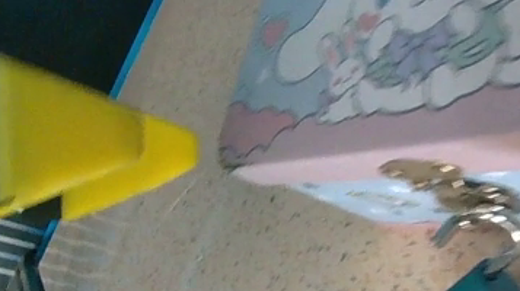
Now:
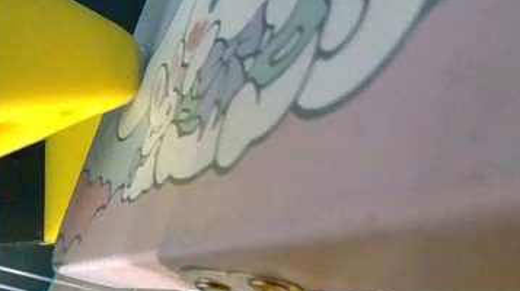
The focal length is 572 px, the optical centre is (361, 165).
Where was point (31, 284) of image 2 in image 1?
hidden
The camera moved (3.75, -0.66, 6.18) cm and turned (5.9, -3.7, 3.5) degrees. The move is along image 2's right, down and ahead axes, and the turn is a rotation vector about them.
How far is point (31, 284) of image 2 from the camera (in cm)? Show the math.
Match in image 1: hidden, so can't triangulate
Estimated depth ≈ 61.6 cm
